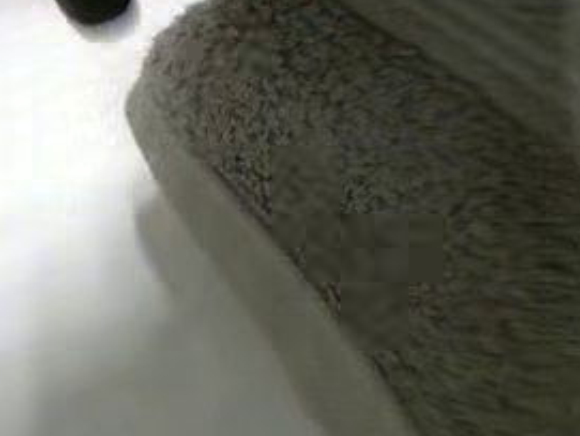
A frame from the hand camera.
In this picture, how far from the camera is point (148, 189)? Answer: 289 millimeters
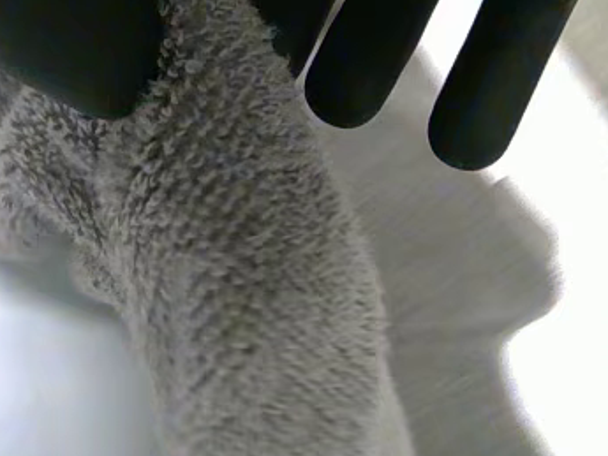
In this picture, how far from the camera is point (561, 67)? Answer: 579 millimeters
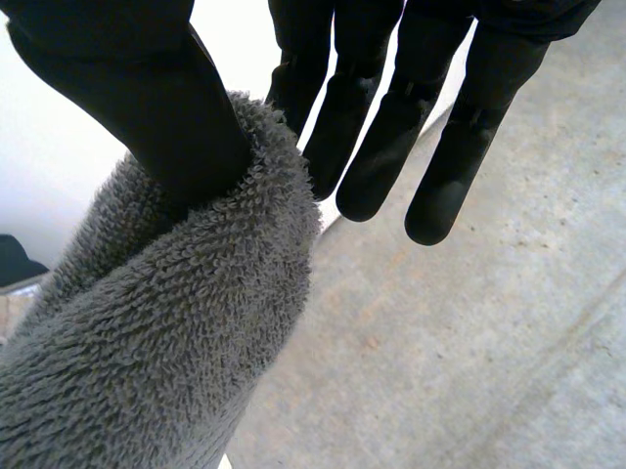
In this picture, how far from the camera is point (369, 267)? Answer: 919 millimeters
